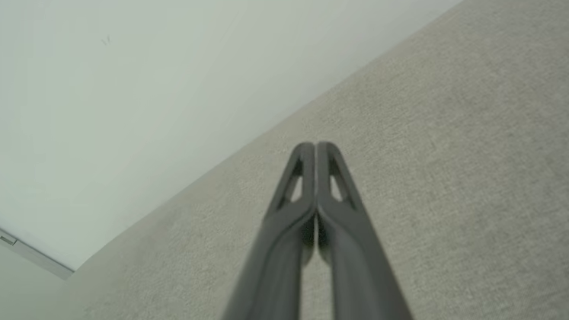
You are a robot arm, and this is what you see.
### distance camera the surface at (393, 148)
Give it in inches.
11.5

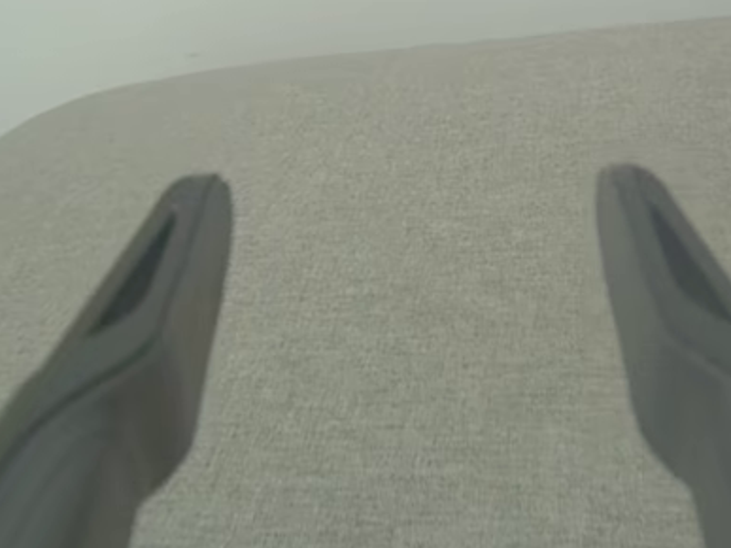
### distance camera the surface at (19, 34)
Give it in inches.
31.6

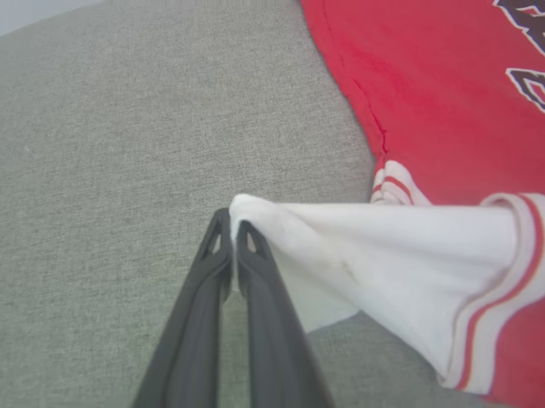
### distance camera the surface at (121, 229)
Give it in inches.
5.7

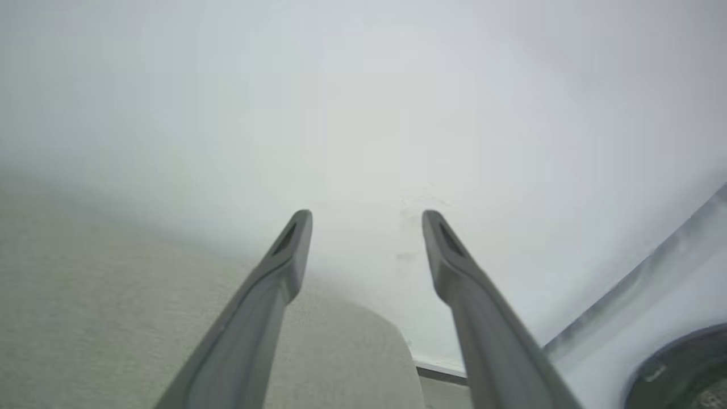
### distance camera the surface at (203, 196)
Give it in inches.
19.9

